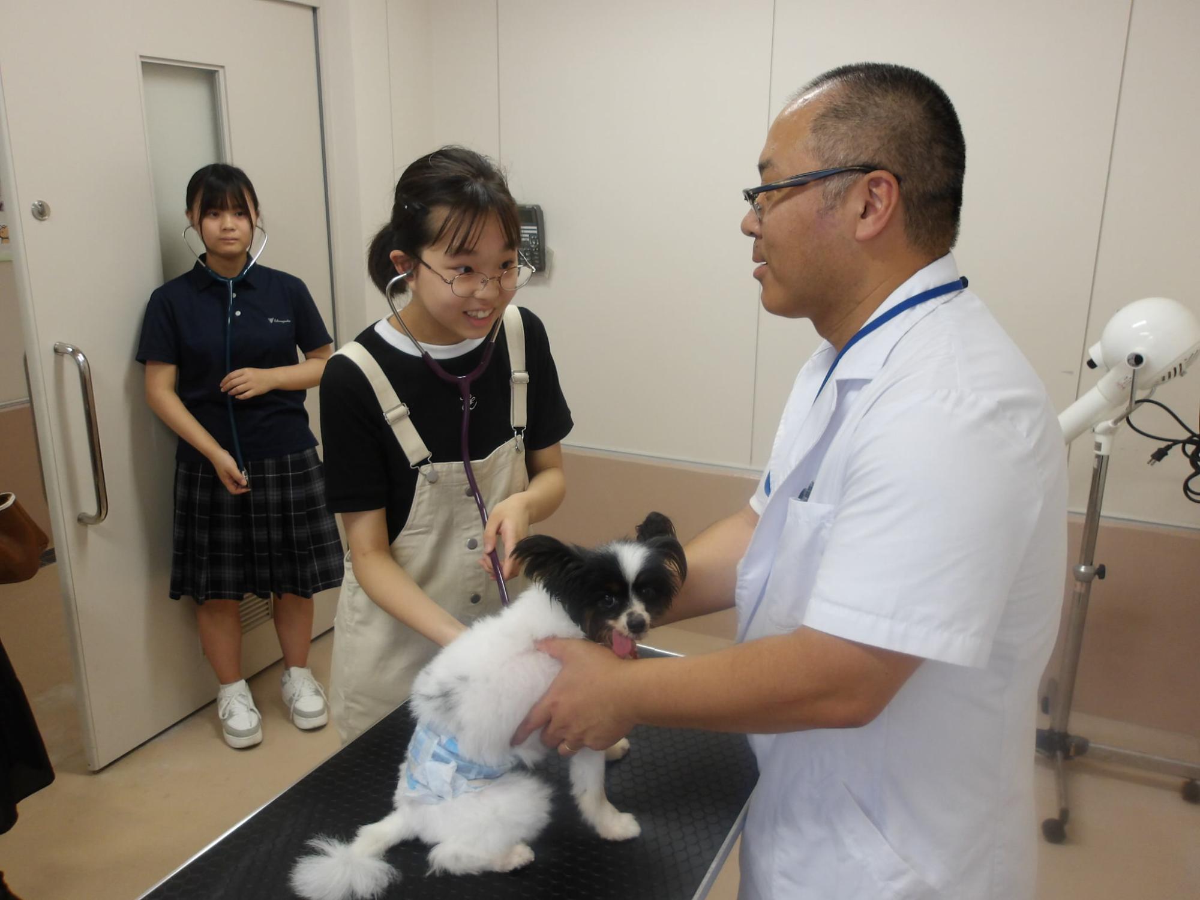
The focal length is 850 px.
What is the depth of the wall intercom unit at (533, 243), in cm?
315.4
